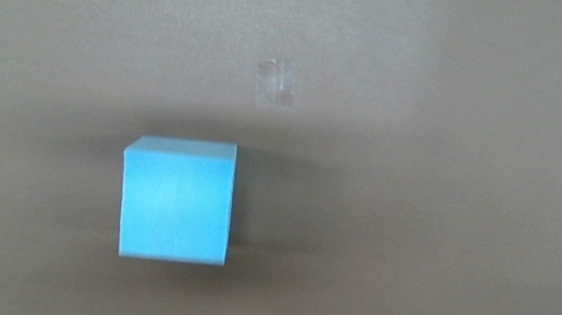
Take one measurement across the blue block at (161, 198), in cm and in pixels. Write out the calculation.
True span: about 6.2 cm
Opposite edges: (123, 195), (231, 204)
Span in pixels = sqrt((231 - 123)^2 + (204 - 195)^2) = 108 px
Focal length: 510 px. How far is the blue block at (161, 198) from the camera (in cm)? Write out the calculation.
Depth = focal length * true span / span in pixels = 510 * 6.2 / 108 = 29.3 cm
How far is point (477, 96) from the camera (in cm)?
32.9
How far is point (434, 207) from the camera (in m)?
0.35
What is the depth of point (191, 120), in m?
0.34
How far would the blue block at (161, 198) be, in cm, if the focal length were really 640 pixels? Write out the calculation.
Depth = focal length * true span / span in pixels = 640 * 6.2 / 108 = 36.7 cm
